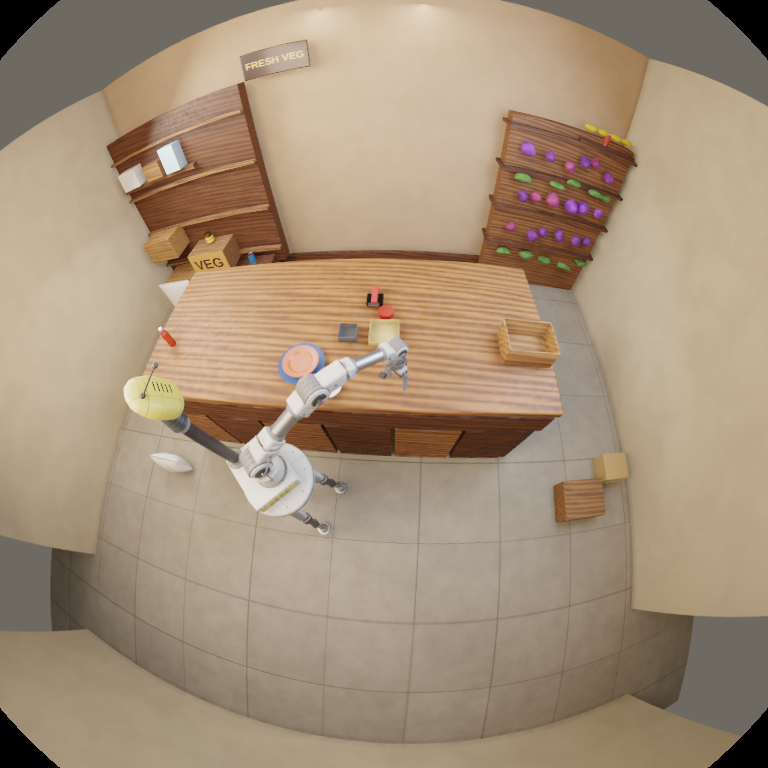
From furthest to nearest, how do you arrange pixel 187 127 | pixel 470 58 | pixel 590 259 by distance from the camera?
pixel 590 259
pixel 187 127
pixel 470 58

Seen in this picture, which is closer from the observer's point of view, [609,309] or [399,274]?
[399,274]

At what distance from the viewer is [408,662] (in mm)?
1457

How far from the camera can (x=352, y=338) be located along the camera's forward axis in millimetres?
1597

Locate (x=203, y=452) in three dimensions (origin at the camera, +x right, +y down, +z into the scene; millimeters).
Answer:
(-1551, 589, 2241)

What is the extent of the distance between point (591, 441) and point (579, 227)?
206.1 centimetres

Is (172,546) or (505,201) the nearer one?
(172,546)

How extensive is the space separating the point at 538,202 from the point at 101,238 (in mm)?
4195

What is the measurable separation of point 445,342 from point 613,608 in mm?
2550

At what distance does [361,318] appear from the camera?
1.716 meters

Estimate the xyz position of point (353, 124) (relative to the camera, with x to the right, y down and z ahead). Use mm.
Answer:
(-256, -2180, 1880)

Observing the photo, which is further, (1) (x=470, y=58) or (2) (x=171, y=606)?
(2) (x=171, y=606)

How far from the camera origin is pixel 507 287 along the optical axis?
5.990 feet

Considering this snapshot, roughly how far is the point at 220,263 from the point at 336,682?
12.592 ft

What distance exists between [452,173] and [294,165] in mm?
1462

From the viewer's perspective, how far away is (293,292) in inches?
72.83

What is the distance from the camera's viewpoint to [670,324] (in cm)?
152.4

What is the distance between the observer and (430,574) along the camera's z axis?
1.783 meters

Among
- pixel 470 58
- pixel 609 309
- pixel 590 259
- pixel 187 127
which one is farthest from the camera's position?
pixel 590 259

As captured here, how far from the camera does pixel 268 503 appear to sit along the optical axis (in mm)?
1088

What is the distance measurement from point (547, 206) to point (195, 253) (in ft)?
11.543

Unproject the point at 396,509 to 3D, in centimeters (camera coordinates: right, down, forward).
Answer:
(8.9, 88.9, 202.1)

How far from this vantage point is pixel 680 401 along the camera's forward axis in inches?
56.37
